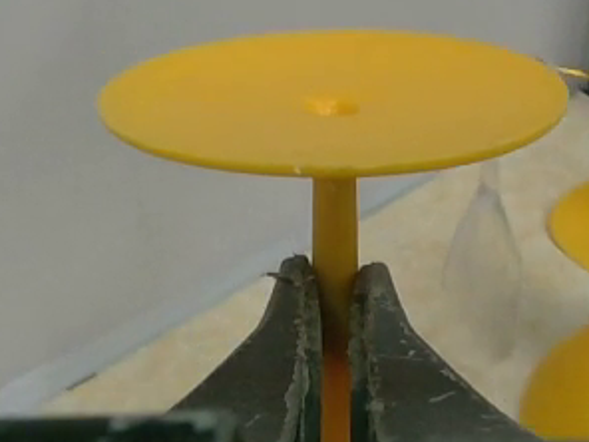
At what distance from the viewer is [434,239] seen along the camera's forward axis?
76.7cm

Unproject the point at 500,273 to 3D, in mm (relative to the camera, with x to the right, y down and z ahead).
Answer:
(146, 37, 546)

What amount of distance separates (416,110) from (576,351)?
0.899 feet

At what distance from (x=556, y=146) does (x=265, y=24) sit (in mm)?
410

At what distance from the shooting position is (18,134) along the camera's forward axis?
559mm

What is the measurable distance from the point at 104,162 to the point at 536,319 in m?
0.387

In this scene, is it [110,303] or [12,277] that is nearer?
[12,277]

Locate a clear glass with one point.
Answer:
(486, 263)

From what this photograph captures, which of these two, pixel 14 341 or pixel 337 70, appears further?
pixel 14 341

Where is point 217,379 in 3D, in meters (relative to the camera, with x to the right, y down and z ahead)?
(-0.009, 0.019, 0.093)

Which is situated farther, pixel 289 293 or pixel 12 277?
pixel 12 277

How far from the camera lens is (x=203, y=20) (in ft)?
2.000

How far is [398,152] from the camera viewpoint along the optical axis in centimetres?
10.2

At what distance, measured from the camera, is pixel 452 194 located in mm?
826

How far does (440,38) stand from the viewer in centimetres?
14.8

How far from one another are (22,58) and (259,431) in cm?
51.2

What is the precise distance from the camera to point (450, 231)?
0.774 metres

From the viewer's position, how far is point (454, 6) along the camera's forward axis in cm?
78.7
